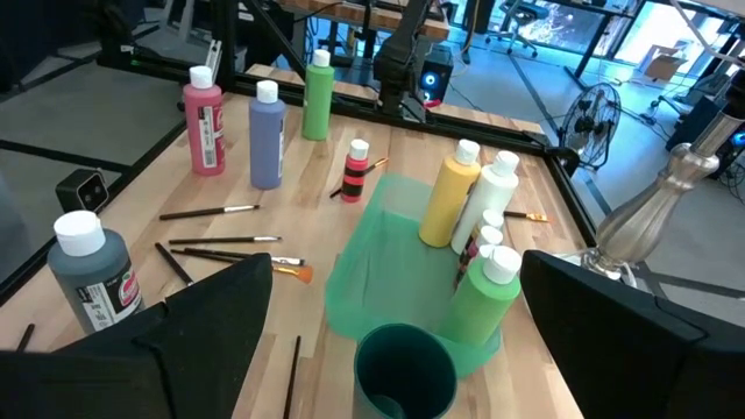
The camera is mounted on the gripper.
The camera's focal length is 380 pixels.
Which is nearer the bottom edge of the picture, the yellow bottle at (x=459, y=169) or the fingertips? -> the fingertips
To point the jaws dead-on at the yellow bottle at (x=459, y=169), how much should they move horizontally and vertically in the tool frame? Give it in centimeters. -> right: 10.0 cm, down: 6.8 cm
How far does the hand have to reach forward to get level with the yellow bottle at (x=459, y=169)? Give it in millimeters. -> 365 mm
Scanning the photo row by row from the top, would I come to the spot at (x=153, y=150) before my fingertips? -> yes
